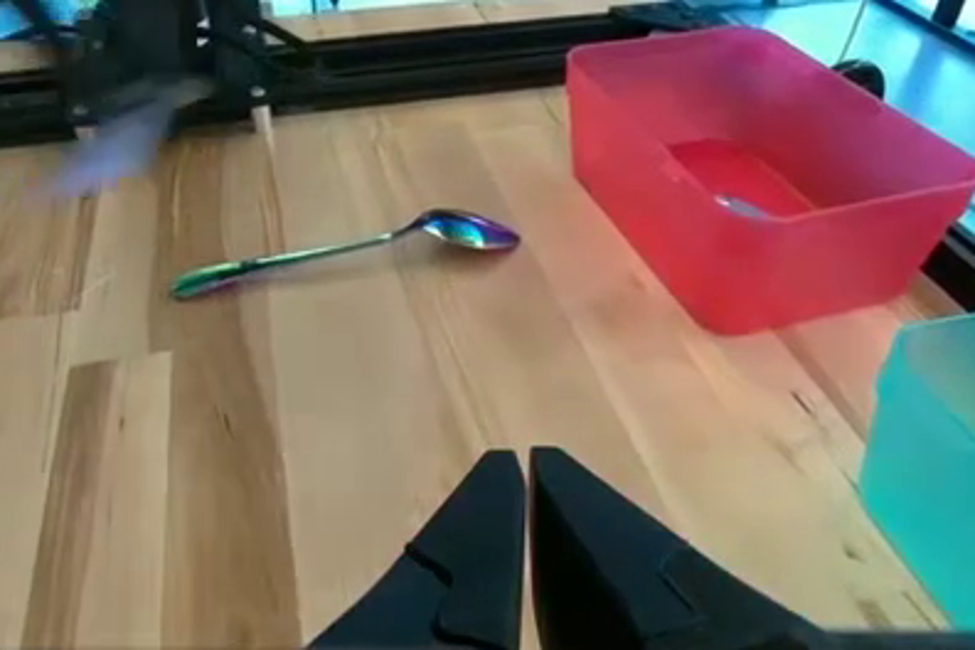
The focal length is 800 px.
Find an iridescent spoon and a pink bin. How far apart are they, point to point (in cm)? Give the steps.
Iridescent spoon: pixel (464, 230), depth ≈ 40.2 cm
Pink bin: pixel (781, 193), depth ≈ 44.8 cm
Gap across the image ≈ 18.1 cm
Depth gap = 44.8 - 40.2 = 4.6 cm
Total distance = sqrt(gap across the image^2 + depth gap^2) = sqrt(18.1^2 + 4.6^2) = 18.7 cm
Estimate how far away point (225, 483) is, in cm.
30.1
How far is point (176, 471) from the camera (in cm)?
30.6
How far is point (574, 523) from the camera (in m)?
0.080
